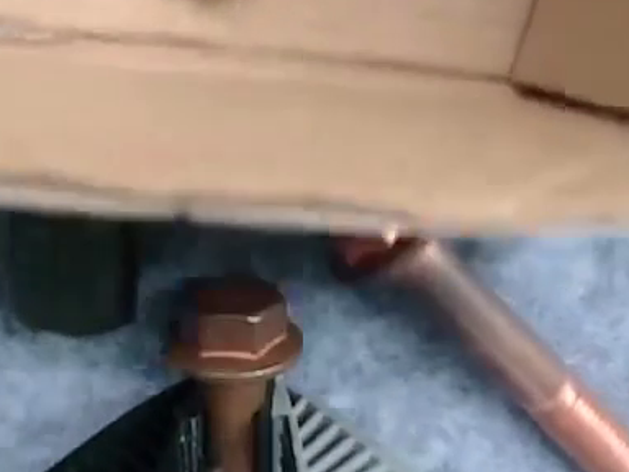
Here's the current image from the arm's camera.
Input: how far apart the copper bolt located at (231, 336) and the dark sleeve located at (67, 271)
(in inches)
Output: 0.9
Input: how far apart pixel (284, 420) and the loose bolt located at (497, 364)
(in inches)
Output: 1.2
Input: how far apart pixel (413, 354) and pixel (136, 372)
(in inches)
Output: 1.7
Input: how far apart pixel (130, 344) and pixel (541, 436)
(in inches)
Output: 2.6
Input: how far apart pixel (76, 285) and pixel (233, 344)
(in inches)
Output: 0.9
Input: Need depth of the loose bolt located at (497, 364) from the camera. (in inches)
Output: 4.2
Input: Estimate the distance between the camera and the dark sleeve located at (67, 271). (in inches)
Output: 3.8
